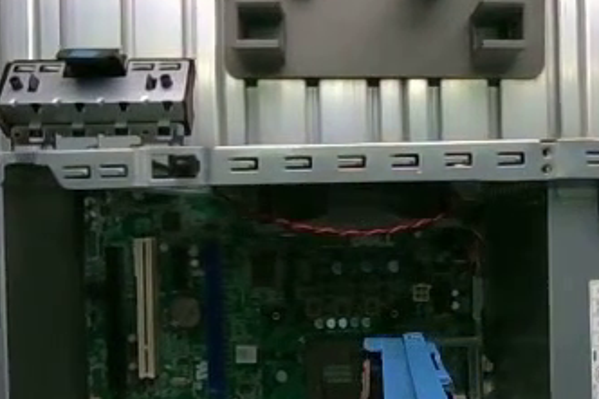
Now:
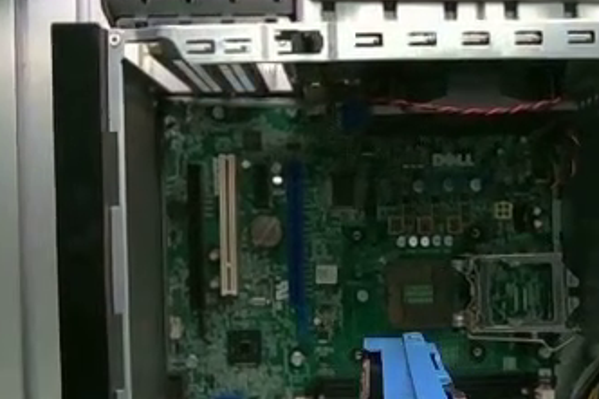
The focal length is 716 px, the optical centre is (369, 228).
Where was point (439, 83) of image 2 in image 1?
[320, 201]
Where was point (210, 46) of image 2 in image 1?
[86, 171]
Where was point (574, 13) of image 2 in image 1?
[498, 88]
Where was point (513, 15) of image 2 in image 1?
[435, 91]
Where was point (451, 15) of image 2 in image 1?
[373, 91]
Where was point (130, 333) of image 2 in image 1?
out of view
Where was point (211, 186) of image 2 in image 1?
[131, 268]
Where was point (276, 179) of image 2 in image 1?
[194, 262]
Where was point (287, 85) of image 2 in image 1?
hidden
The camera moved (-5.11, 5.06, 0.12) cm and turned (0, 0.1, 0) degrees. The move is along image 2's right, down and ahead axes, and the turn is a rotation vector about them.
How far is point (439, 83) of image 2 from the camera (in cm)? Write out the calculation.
In image 1: (320, 201)
Lens distortion: small
With the camera's turn undone = (320, 201) rotated by (0, -0.1, 0) degrees = (319, 201)
Disparity in x = 319 − 439 = -120 px
Pixels from centre = 319 − 369 = -50 px
Depth = (focal length × move right − pixels from centre × move ahead) ÷ disparity = (716 × (-5.11) − (-50) × 0.12) ÷ (-120) = (-3658.76 − (-6)) ÷ (-120) = -3652.76 ÷ (-120) = 30.4 cm
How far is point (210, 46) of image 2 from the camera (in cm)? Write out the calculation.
In image 1: (86, 171)
Lens distortion: small
With the camera's turn undone = (86, 171) rotated by (0, -0.1, 0) degrees = (85, 171)
Disparity in x = 85 − 210 = -125 px
Pixels from centre = 85 − 369 = -284 px
Depth = (focal length × move right − pixels from centre × move ahead) ÷ disparity = (716 × (-5.11) − (-284) × 0.12) ÷ (-125) = (-3658.76 − (-34.08)) ÷ (-125) = -3624.68 ÷ (-125) = 29.0 cm
